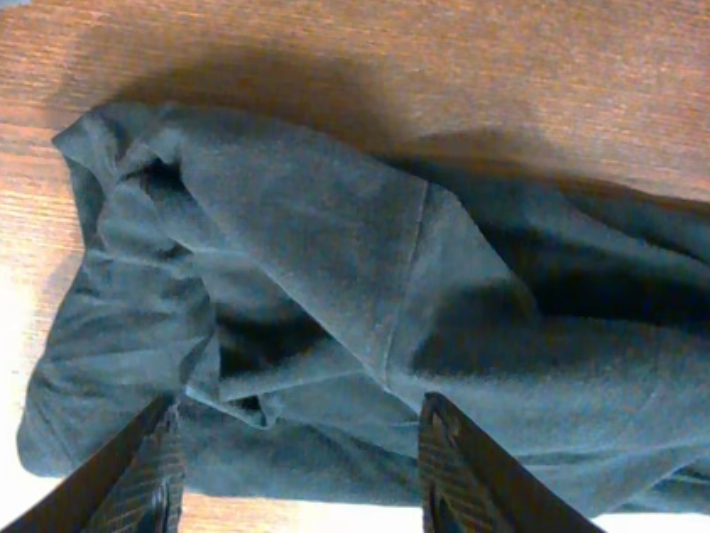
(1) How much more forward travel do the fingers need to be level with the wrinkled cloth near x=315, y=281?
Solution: Around 0.085 m forward.
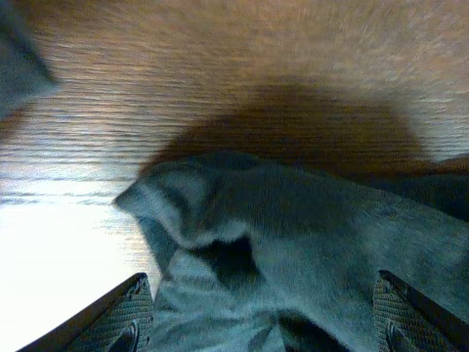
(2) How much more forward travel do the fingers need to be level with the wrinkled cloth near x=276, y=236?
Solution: Around 0.011 m forward.
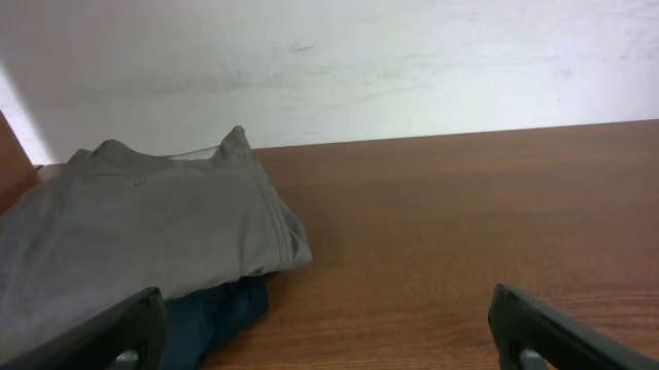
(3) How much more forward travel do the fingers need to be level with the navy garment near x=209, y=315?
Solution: Around 0.111 m forward.
